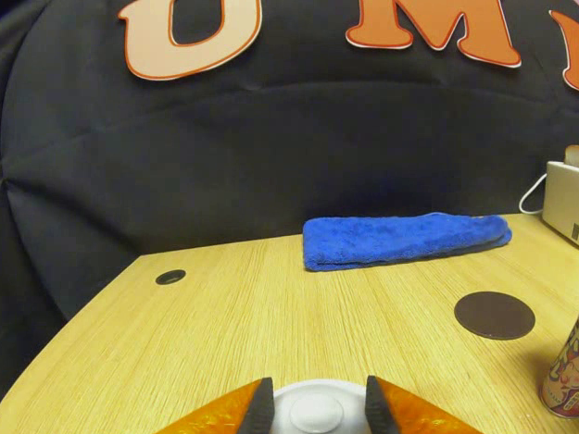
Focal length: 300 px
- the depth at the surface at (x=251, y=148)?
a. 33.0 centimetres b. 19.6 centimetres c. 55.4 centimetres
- c
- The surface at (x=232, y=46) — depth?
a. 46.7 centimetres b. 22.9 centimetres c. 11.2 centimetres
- a
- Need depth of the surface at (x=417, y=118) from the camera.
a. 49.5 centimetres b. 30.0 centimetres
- a
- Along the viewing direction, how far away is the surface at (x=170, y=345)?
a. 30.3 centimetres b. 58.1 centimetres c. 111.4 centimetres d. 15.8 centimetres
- a
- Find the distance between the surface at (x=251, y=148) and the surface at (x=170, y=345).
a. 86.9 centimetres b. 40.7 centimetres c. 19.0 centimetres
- b
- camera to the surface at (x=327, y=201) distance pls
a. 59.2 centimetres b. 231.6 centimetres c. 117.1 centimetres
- a
